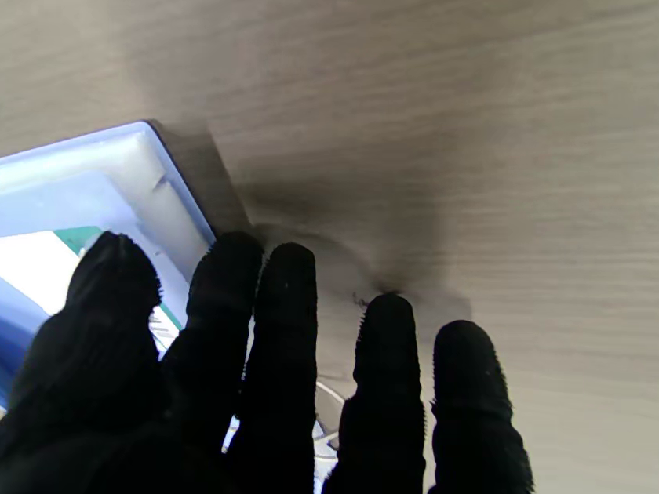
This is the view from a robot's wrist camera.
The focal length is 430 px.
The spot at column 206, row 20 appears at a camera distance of 10cm.
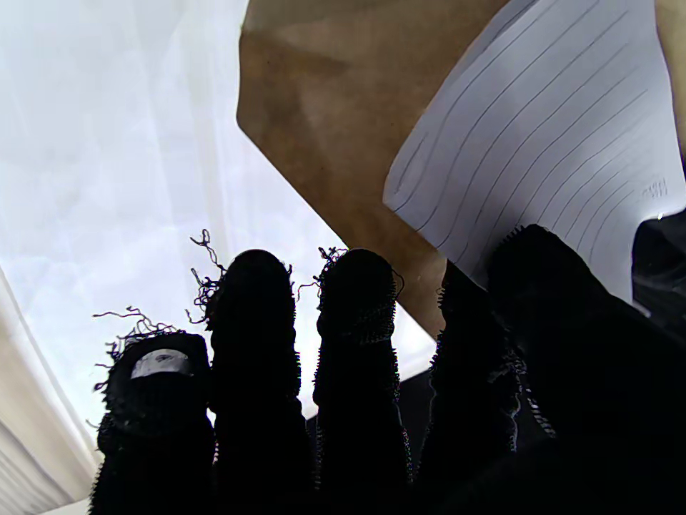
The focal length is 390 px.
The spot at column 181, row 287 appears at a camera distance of 51cm.
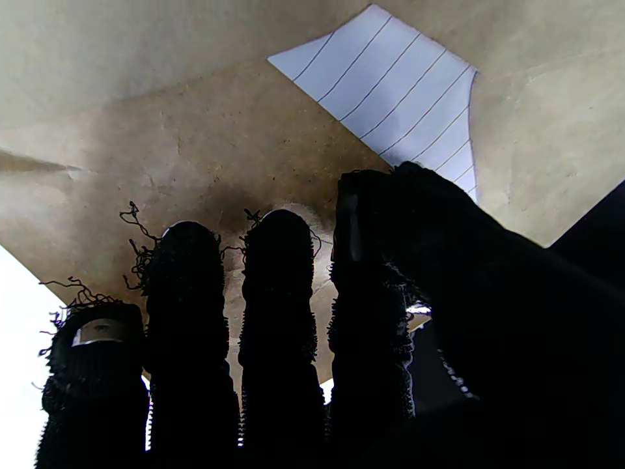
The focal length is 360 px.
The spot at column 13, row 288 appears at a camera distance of 36cm.
